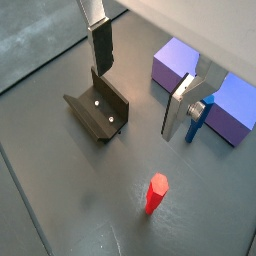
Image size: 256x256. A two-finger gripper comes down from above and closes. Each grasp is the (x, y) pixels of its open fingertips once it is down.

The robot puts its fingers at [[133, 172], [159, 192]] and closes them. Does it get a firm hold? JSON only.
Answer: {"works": false, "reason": "finger_hits_object"}

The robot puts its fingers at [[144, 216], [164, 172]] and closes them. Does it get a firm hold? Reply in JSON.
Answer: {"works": true}

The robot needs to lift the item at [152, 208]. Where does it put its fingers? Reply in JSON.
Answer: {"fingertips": [[142, 182], [169, 205]]}

